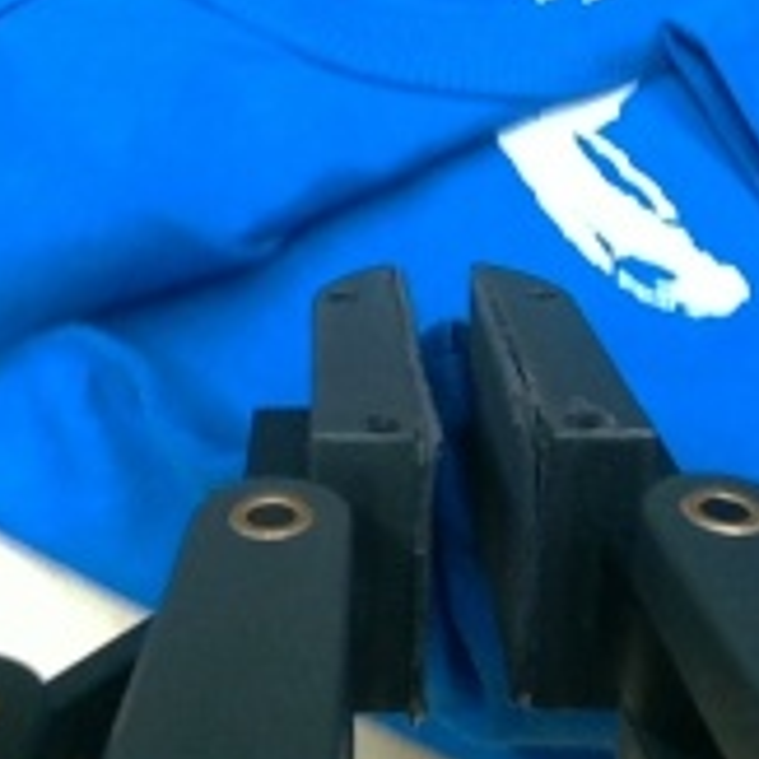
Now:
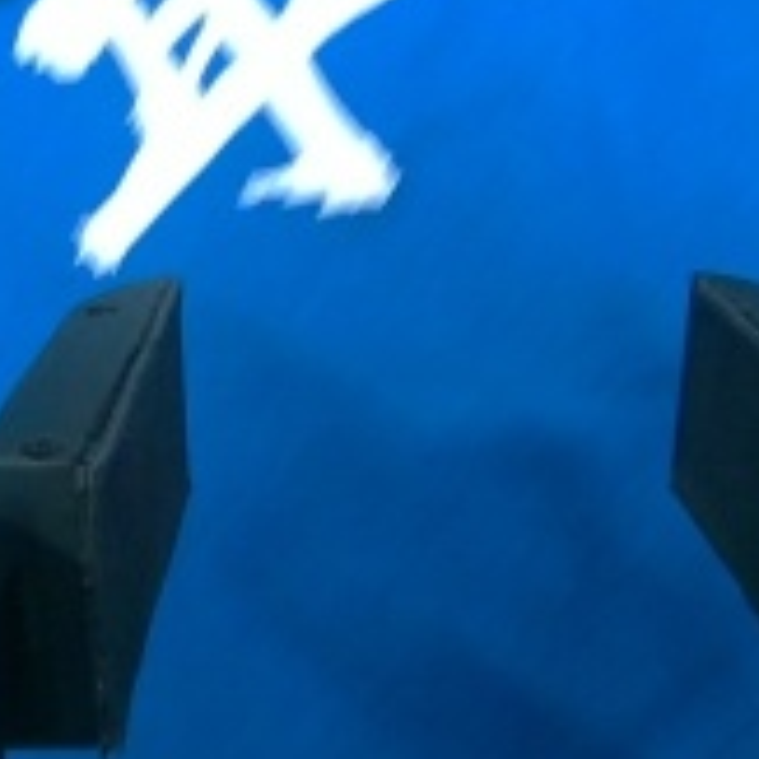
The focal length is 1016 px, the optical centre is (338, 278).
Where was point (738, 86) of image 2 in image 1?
out of view
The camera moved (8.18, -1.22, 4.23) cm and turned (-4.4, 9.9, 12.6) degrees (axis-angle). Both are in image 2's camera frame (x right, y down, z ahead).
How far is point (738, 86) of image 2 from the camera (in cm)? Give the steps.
In image 1: out of view, so can't triangulate
Depth ≈ 14.5 cm
